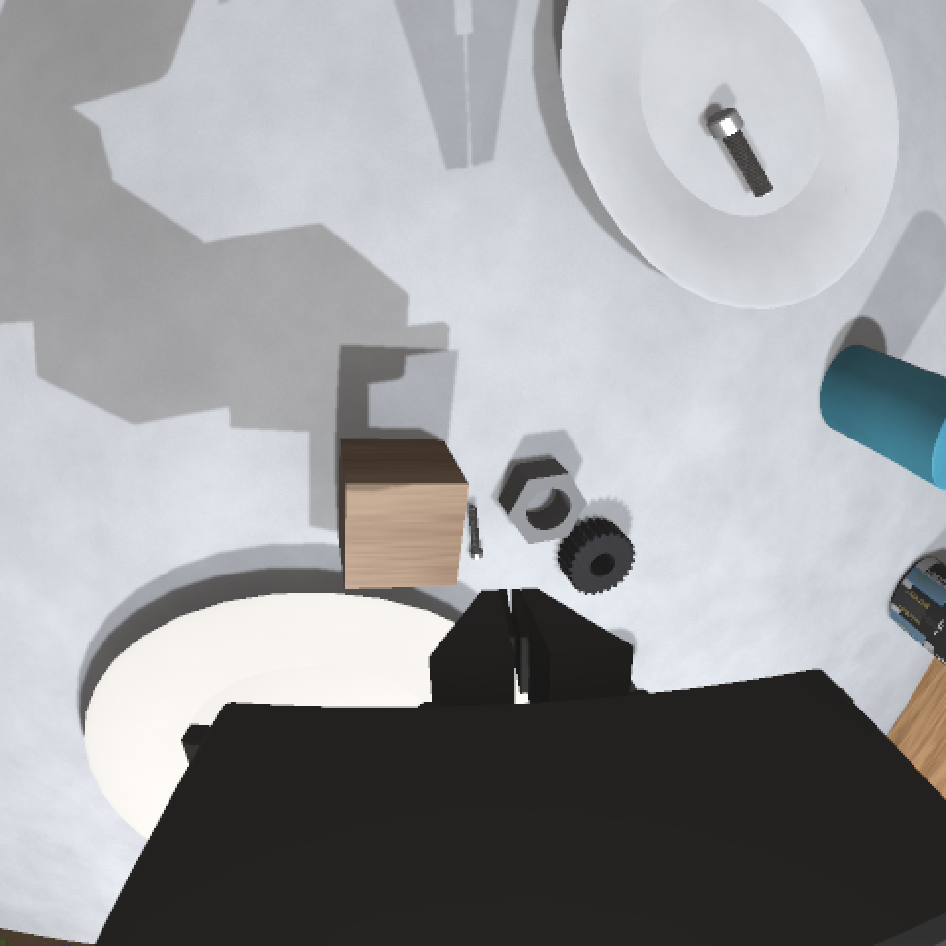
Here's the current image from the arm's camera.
(1) Along the line the hand is pointing, how far ahead of the fingertips does the cylinder at x=905, y=412 lie?
Solution: Roughly 9.9 centimetres
(2) Which would be closer to the fingertips, the cube or the plate at x=690, y=176?
Solution: The cube
(3) how far is the hand from the bolt at x=740, y=150 at the finger tips
Solution: Roughly 21.3 centimetres
(4) Say whether the arm needs to shift left or right to align with the nut.
Solution: Right
